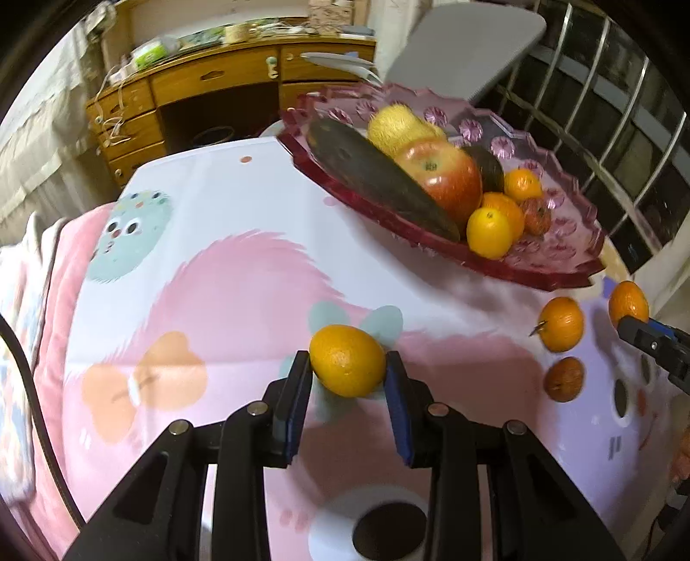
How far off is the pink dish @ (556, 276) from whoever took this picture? 3.9 inches
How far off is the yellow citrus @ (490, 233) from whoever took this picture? 5.4 inches
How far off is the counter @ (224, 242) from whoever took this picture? 7.1 inches
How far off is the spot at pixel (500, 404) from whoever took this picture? 5.3 inches
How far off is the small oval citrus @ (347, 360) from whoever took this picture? 4.2 inches
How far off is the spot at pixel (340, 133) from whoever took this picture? 5.0 inches
